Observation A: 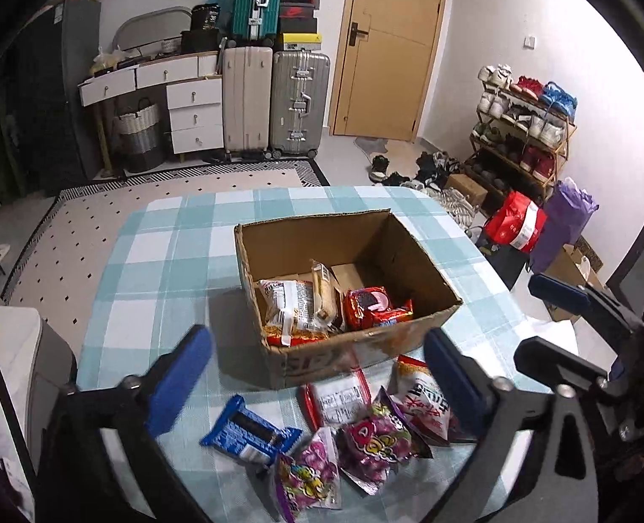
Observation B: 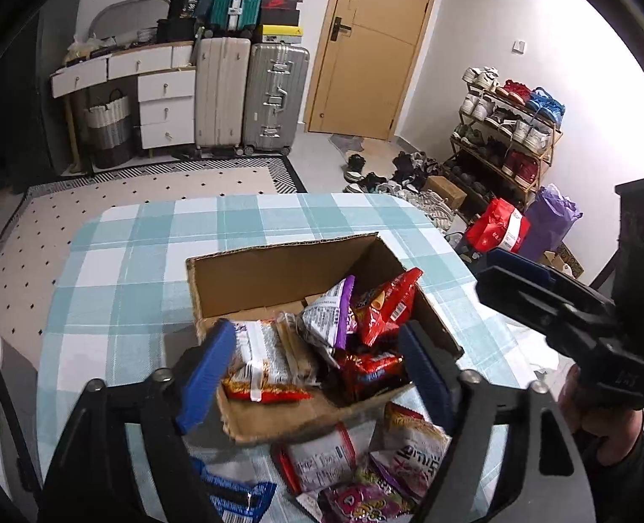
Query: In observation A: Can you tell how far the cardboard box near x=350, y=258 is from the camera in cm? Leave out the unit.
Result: 37.0
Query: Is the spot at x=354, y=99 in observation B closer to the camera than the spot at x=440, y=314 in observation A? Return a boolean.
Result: false
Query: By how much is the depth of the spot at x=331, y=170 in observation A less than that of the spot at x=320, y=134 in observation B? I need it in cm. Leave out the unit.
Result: 48.1
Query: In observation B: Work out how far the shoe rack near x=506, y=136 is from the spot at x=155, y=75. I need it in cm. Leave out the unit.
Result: 201.4
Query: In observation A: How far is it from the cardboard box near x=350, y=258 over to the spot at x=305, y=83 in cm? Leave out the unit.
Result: 143.8
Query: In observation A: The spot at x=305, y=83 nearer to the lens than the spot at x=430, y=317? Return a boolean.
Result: false
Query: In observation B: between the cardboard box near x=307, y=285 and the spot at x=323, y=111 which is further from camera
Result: spot at x=323, y=111
